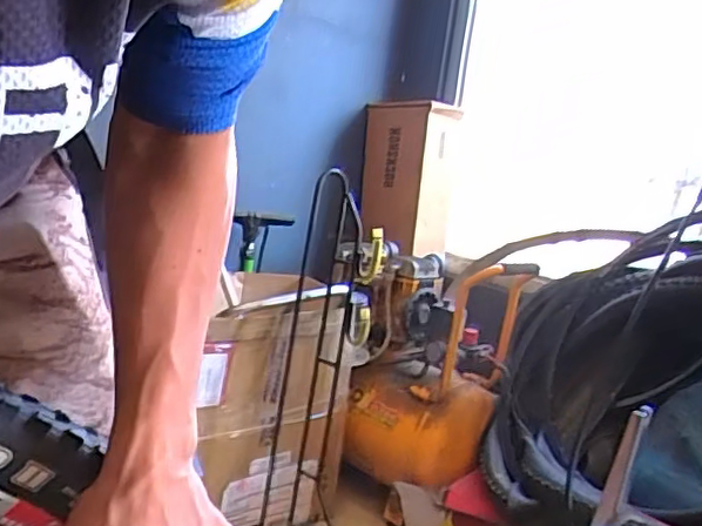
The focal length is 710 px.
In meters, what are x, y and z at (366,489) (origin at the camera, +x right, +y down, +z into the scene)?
(0.036, 0.520, 1.633)

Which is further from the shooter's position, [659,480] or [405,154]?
[405,154]

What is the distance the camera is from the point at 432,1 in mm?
2033

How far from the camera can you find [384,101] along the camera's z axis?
6.441 ft

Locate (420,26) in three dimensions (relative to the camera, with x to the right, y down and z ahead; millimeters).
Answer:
(201, -680, 2038)

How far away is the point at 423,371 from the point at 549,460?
400 millimetres

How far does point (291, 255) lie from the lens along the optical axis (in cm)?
172.2

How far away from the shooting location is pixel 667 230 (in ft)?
4.85

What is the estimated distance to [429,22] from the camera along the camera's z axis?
203.5 cm

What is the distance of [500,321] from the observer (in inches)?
64.33

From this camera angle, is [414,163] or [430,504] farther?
[414,163]

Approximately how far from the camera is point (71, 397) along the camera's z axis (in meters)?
0.51

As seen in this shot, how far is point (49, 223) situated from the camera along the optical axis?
51.2 centimetres

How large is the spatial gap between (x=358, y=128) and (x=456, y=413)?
2.771 feet

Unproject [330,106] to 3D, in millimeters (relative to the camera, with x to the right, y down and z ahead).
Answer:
(-53, -406, 1835)

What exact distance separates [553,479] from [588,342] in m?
0.37

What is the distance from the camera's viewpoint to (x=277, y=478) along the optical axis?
1.40m

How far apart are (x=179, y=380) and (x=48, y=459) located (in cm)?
9.9

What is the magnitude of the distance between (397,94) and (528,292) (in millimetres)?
687

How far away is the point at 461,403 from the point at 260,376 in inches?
17.55

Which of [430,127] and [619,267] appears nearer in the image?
[619,267]

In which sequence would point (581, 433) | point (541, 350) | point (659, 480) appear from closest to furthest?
point (659, 480) → point (581, 433) → point (541, 350)

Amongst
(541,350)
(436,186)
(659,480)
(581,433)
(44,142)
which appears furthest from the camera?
(436,186)
